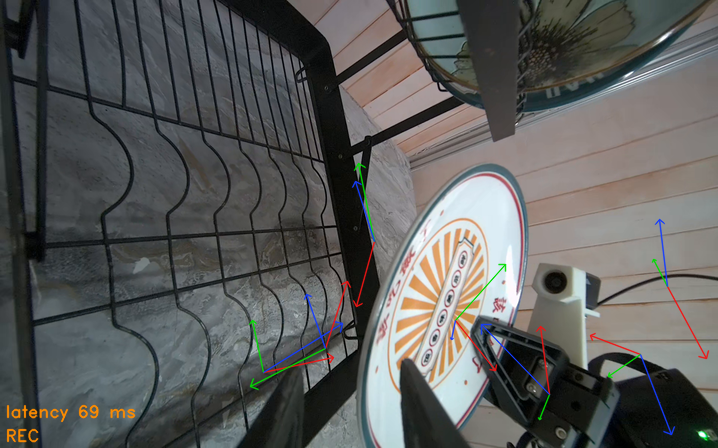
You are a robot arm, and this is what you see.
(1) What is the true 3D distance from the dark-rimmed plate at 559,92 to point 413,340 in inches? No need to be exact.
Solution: 9
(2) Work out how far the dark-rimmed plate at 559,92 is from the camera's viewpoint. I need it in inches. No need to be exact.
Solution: 8
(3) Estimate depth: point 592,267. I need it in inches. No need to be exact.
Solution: 22
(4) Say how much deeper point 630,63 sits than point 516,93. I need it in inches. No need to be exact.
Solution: 1
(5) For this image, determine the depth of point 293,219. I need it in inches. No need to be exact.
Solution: 13
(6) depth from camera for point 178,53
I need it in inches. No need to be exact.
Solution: 9
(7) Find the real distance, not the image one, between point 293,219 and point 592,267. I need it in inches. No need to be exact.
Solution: 26
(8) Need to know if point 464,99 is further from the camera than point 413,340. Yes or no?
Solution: yes
